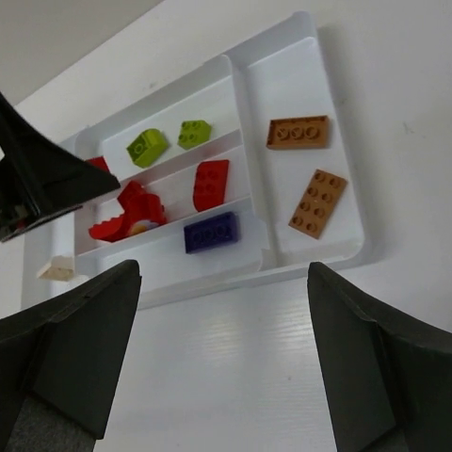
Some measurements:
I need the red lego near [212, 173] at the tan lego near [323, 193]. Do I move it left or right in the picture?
right
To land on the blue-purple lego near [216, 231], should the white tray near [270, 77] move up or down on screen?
down
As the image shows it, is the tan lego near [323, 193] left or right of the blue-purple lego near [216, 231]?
right
